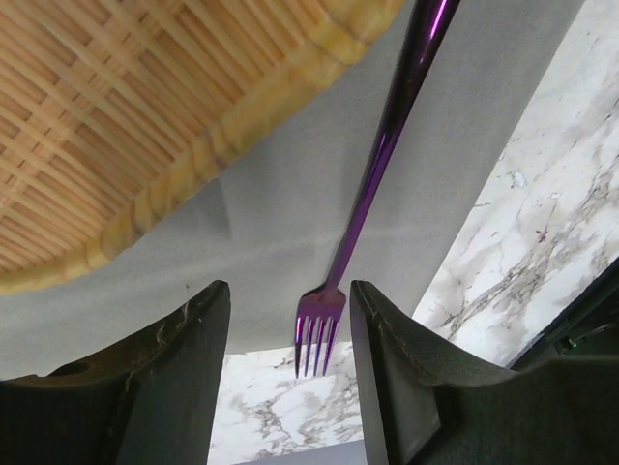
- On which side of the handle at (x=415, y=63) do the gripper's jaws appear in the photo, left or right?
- left
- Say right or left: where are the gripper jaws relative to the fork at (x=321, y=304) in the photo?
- left
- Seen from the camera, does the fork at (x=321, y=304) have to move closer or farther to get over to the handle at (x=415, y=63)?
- closer
